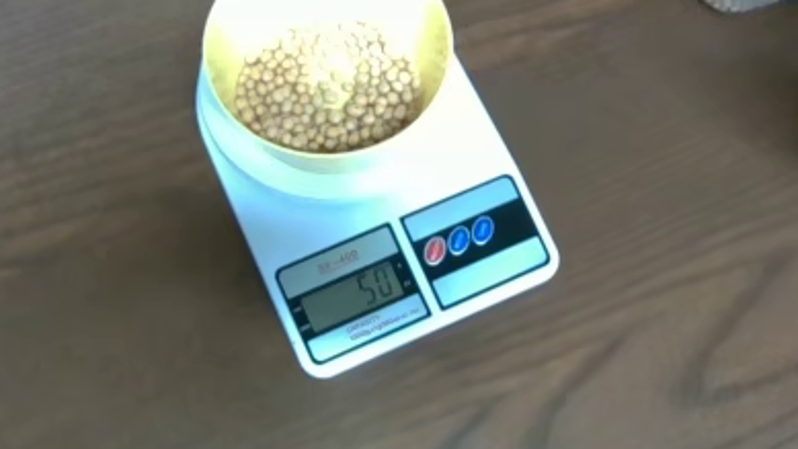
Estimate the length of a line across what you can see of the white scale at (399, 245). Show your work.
Actual size ≈ 15.0 cm
Edges: (245, 235), (492, 125)
Size in pixels = √((492 - 245)² + (235 - 125)²) = 270 px
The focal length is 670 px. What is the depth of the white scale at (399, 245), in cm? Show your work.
Distance from the camera = focal length × actual size / size in pixels = 670 × 15.0 / 270 = 37.2 cm
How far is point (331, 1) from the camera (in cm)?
35.3
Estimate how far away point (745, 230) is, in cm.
38.5
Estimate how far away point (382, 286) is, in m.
0.353
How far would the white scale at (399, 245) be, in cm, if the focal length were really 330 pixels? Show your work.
Distance from the camera = focal length × actual size / size in pixels = 330 × 15.0 / 270 = 18.3 cm
